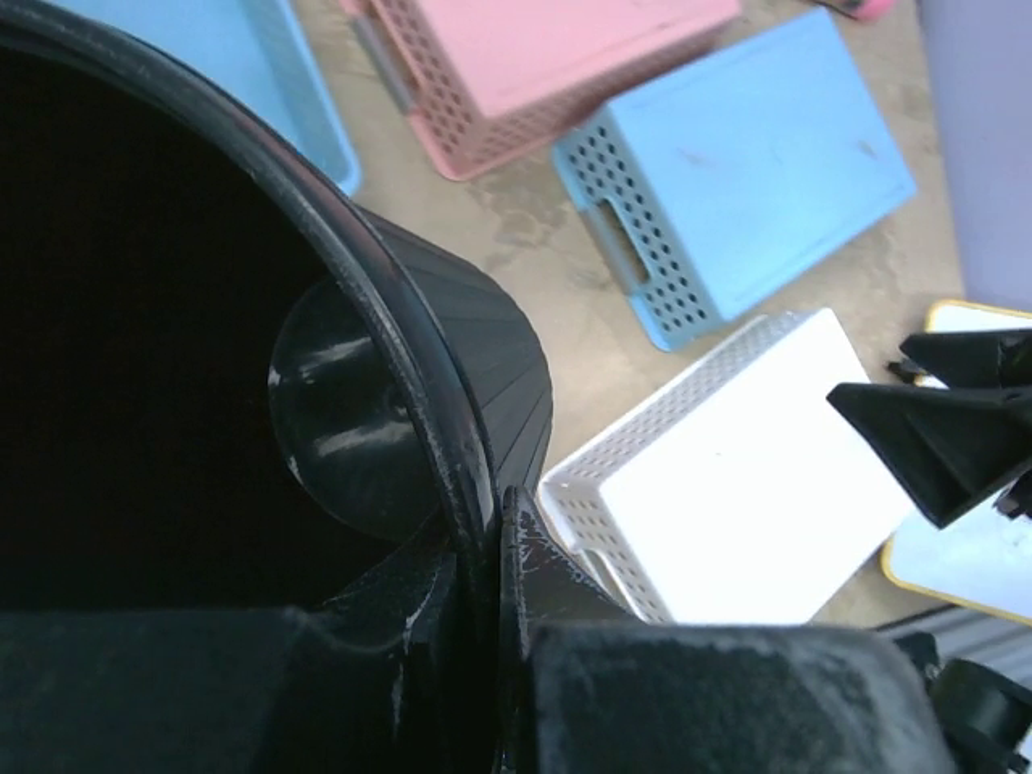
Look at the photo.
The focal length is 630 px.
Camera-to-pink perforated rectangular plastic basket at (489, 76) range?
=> About 0.430 m from the camera.
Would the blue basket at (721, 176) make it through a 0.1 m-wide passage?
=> No
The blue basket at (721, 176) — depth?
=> About 0.493 m.
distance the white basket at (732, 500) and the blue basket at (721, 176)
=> About 0.253 m, straight-line.
